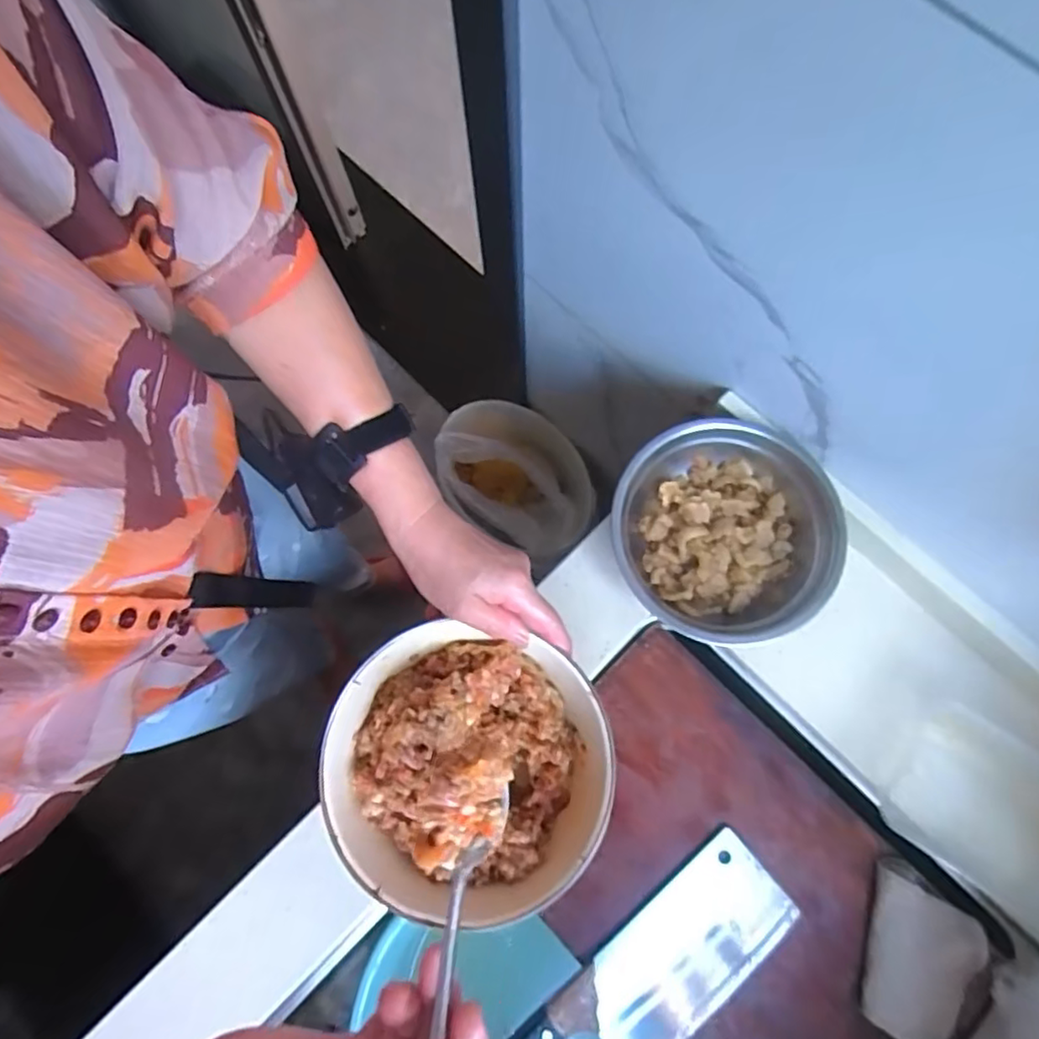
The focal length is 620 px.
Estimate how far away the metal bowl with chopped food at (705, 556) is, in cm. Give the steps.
Endpoints: (612, 531), (846, 531)
True size ≈ 19.8 cm
Apparent size = 846 - 612 = 234 px
Depth = focal length · true size / apparent size = 620 · 19.8 / 234 = 52.5 cm
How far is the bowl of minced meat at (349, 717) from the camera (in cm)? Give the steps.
Endpoints: (463, 623), (463, 928)
True size ≈ 22.8 cm
Apparent size = 928 - 623 = 305 px
Depth = focal length · true size / apparent size = 620 · 22.8 / 305 = 46.3 cm
